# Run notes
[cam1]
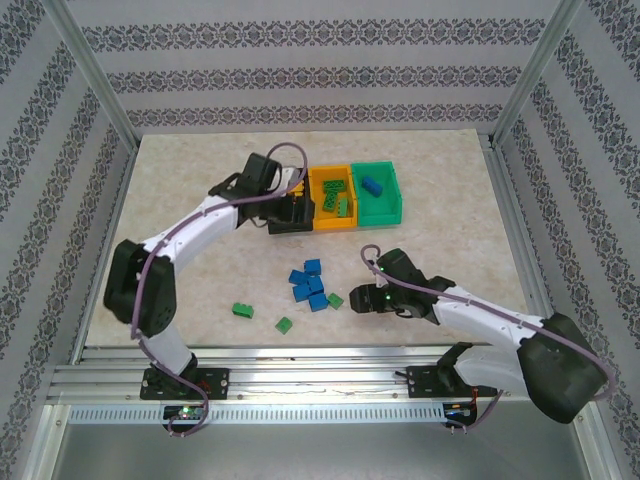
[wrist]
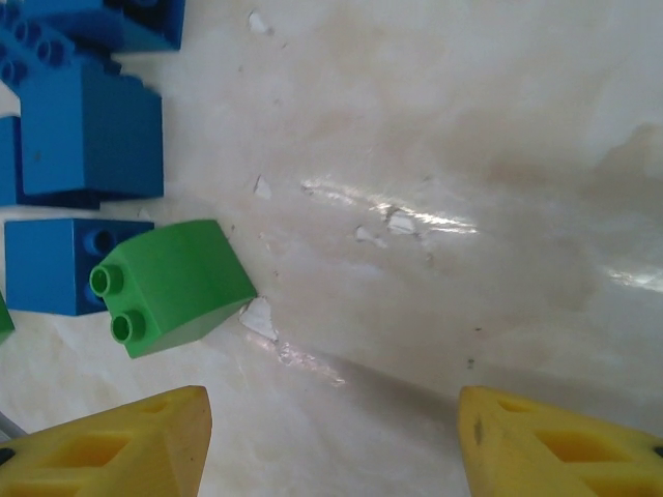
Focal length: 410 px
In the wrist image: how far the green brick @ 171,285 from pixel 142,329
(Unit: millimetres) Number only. 15
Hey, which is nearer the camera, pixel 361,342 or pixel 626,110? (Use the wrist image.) pixel 626,110
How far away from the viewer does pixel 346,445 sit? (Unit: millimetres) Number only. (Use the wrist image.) 124
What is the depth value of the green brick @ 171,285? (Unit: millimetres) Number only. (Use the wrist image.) 122
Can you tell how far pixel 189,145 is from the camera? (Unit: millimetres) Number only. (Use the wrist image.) 147
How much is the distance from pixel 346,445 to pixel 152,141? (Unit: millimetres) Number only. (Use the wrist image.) 124
